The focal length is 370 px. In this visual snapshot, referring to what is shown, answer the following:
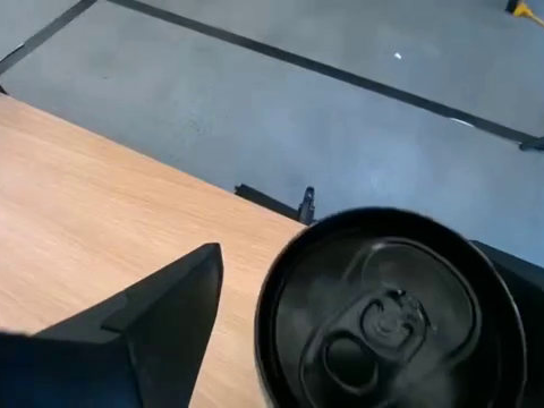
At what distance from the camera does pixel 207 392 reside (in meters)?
0.206

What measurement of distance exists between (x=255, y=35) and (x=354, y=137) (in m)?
0.784

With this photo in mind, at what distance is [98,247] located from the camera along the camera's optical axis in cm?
24.9

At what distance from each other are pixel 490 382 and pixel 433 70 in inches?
78.72

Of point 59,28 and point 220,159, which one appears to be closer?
point 220,159

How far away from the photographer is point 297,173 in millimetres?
1456

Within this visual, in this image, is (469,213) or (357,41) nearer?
(469,213)

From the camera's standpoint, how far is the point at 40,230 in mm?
256

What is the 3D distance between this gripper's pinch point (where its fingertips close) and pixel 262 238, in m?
0.146

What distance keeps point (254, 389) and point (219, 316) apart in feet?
0.151

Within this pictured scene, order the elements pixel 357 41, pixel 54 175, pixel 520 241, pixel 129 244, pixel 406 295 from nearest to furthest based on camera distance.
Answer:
pixel 406 295 → pixel 129 244 → pixel 54 175 → pixel 520 241 → pixel 357 41

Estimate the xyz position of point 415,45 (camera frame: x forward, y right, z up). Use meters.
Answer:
(1.867, 0.754, 0.832)

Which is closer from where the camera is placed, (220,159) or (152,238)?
(152,238)

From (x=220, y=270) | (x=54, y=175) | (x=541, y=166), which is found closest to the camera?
(x=220, y=270)

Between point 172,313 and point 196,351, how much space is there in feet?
0.059

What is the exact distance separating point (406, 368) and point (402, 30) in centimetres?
220.6

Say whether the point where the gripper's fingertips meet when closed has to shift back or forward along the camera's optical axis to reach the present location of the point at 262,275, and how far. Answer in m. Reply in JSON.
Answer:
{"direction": "forward", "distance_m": 0.131}

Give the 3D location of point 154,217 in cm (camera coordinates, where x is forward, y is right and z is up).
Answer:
(26.0, -7.9, -0.9)

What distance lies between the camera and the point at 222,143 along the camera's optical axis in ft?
5.002

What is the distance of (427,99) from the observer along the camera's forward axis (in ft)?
5.495

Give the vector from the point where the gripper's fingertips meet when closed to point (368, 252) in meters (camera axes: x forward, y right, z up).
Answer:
(-0.024, 0.002, 0.007)

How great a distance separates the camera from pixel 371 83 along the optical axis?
1.720 meters

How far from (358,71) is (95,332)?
1.877 metres

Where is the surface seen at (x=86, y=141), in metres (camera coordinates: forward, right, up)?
(0.294, -0.140, 0.048)

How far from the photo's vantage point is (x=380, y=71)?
176.4 cm

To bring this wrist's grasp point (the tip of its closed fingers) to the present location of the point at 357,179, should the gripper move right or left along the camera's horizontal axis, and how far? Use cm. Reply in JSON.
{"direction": "right", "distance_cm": 32.2}

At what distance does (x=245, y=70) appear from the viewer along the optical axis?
174.3cm
